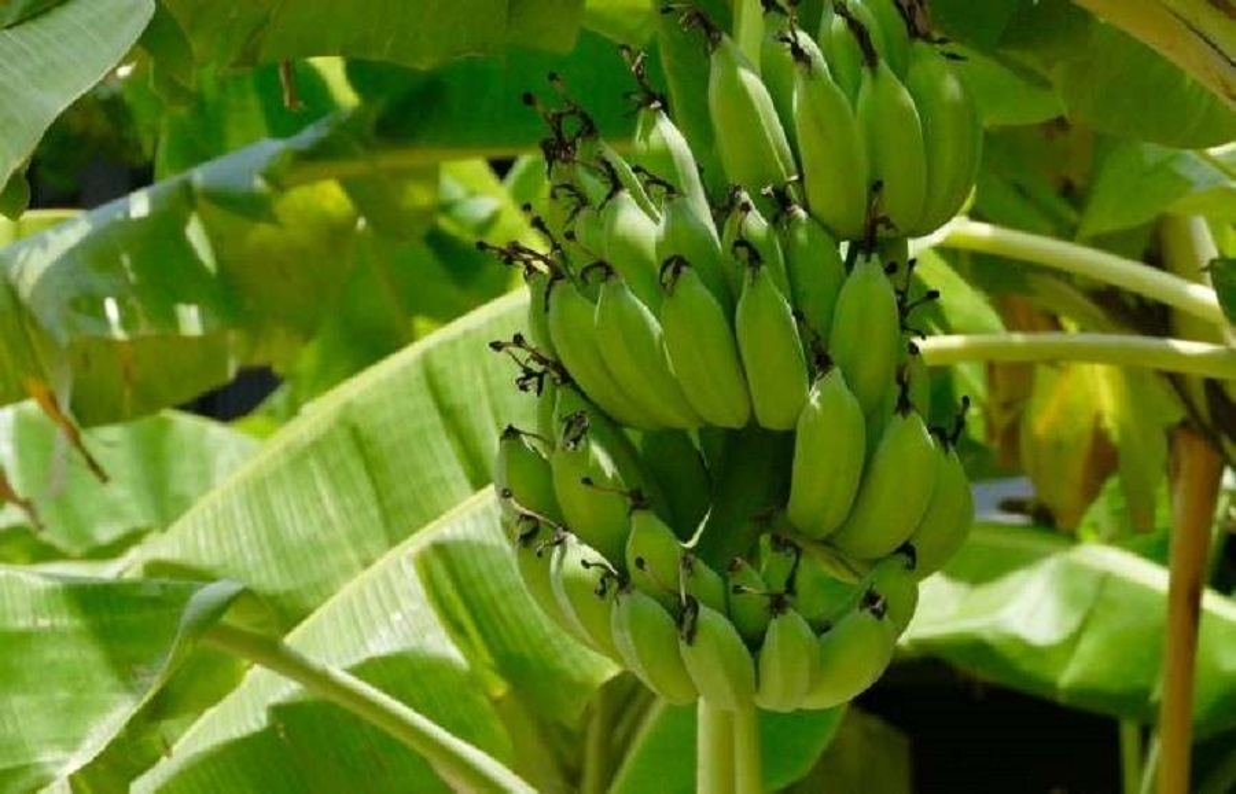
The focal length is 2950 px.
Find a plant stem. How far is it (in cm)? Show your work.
Pixel: (376, 712)
Opposite edges: (214, 627), (533, 791)
Size in the image = √((533 − 214)² + (791 − 627)²) = 359 px
Actual size ≈ 25.1 cm
Distance from the camera = focal length × actual size / size in the image = 2950 × 25.1 / 359 = 206.3 cm
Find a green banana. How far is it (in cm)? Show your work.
Pixel: (830, 146)
Opposite edges: (805, 36), (849, 236)
Size in the image = √((849 − 805)² + (236 − 36)²) = 205 px
Actual size ≈ 12.0 cm
Distance from the camera = focal length × actual size / size in the image = 2950 × 12.0 / 205 = 172.7 cm
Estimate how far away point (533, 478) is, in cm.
176.8
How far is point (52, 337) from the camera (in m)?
2.350
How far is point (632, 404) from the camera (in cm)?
175.4
